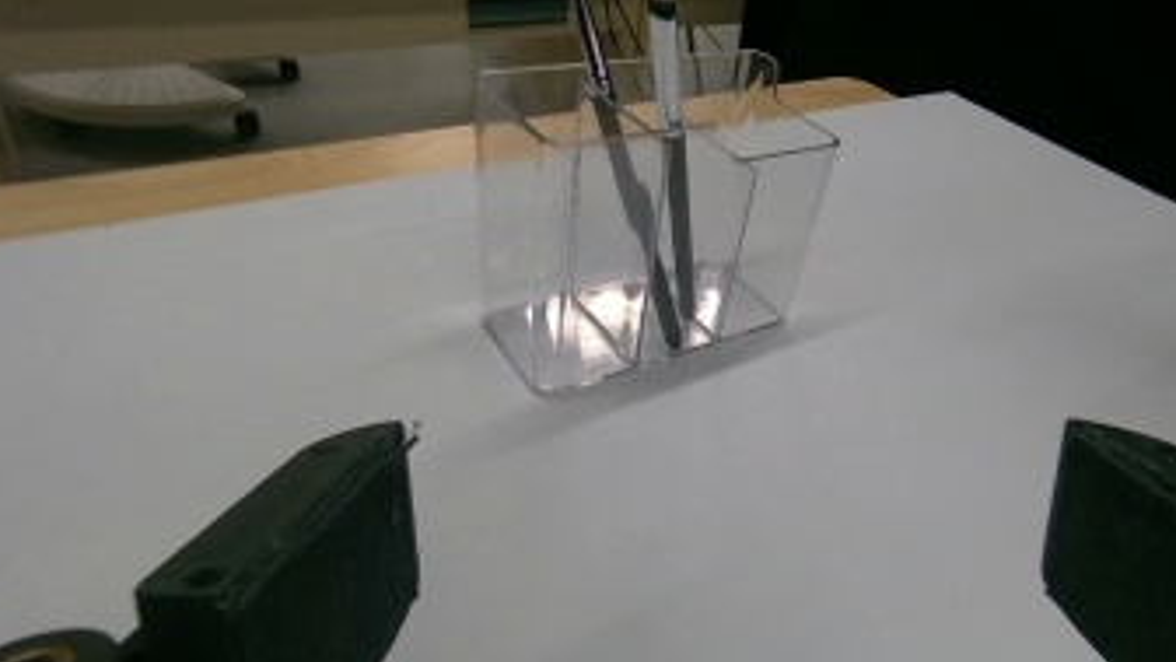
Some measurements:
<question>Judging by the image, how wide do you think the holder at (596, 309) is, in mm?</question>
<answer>132 mm</answer>
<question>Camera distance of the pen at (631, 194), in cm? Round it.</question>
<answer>25 cm</answer>
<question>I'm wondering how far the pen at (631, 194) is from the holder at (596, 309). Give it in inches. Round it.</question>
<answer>2 in</answer>
